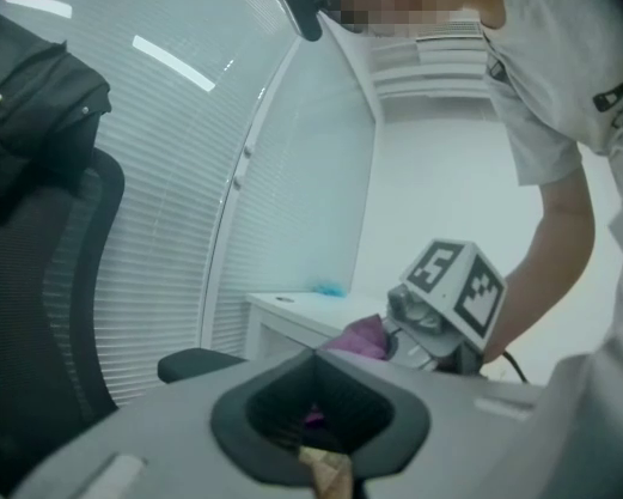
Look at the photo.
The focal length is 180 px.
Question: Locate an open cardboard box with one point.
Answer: Not visible

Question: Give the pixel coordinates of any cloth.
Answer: 361,338

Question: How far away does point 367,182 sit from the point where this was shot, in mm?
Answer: Approximately 1450 millimetres

